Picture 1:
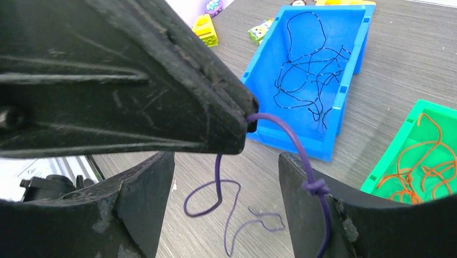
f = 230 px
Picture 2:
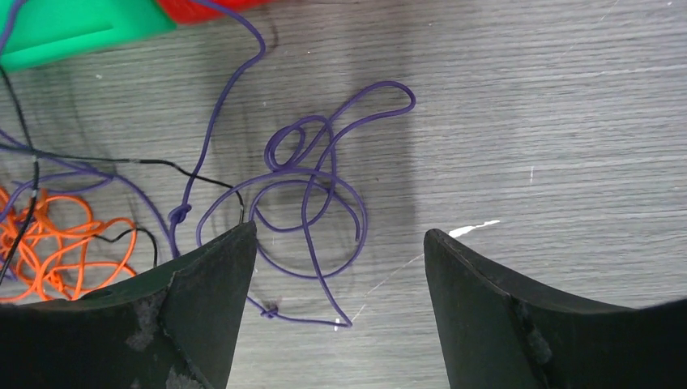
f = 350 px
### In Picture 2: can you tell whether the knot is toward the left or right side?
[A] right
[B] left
B

